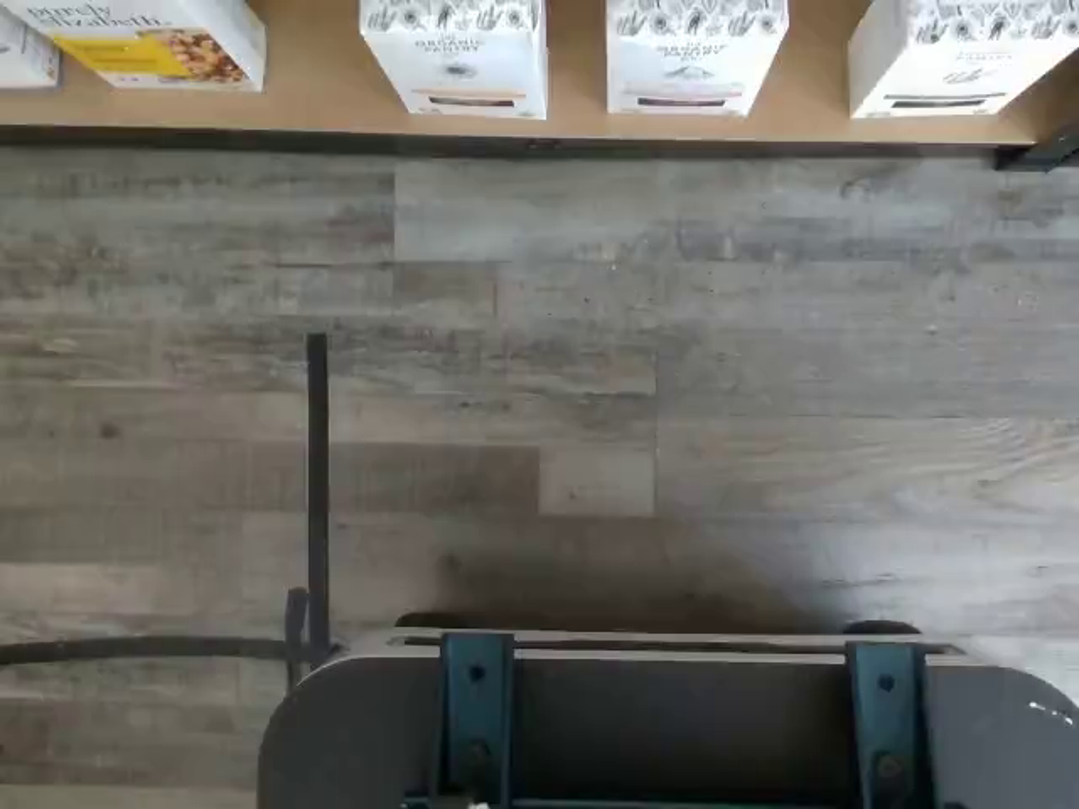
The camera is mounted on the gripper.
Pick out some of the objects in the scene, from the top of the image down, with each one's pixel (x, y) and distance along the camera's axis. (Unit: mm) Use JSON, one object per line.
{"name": "white carton box", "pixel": [184, 44], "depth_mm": 782}
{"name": "white carton box", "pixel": [663, 56], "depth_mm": 730}
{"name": "white carton box", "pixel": [483, 58], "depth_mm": 741}
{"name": "white carton box", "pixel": [907, 58], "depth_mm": 717}

